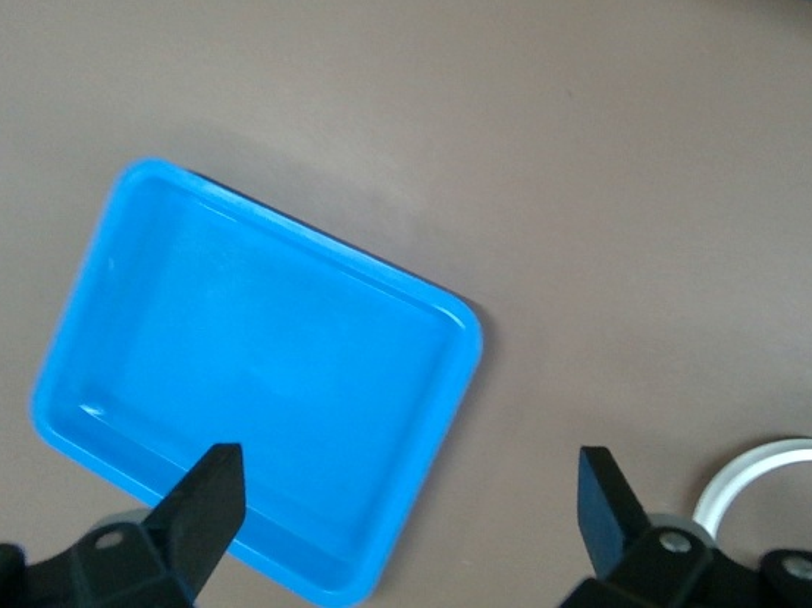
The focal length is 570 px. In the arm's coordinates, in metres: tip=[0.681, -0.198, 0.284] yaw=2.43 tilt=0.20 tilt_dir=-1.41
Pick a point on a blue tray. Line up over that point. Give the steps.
Blue tray: pixel (222, 322)
Where the gripper would land: (490, 354)
Offset right in the image ≈ -0.228 m
Offset up in the image ≈ 0.025 m
Image right, in the arm's axes = (cos(yaw), sin(yaw)) = (cos(2.43), sin(2.43)) = (-0.757, 0.653)
Image up, in the arm's axes = (-sin(yaw), cos(yaw)) = (-0.653, -0.757)
Move = offset right * image right + offset up * image up = -0.228 * (-0.757, 0.653) + 0.025 * (-0.653, -0.757) = (0.156, -0.168) m
New position = tip + move = (0.681, -0.198) + (0.156, -0.168) = (0.837, -0.366) m
Distance to move = sqrt(0.156^2 + (-0.168)^2) = 0.229 m
Already lined up (within 0.02 m)? 0.229 >= 0.02, so no
